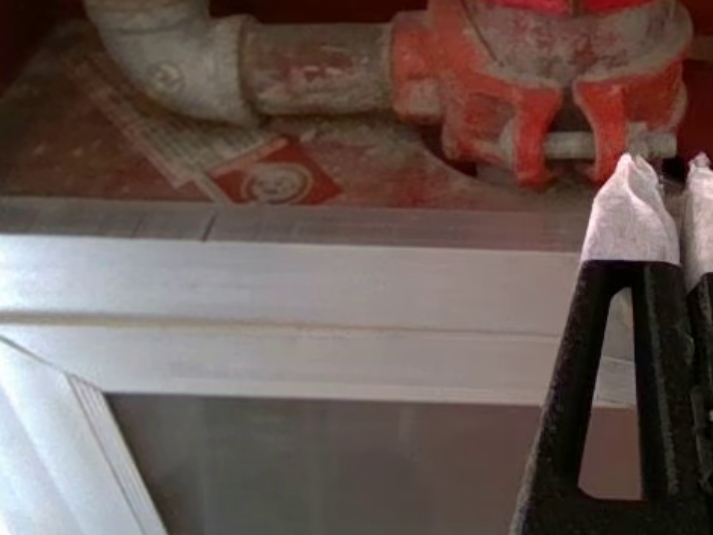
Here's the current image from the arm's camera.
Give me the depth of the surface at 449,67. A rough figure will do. The surface at 449,67 sits about 34 centimeters away.
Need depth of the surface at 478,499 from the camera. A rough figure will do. Its depth is about 40 centimeters.
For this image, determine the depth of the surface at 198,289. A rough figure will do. Looks like 34 centimeters.
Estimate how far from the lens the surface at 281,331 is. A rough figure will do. Maybe 35 centimeters.
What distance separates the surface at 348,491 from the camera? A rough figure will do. It's 41 centimeters away.
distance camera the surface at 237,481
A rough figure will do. Somewhere near 42 centimeters.
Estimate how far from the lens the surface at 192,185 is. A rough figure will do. Roughly 38 centimeters.
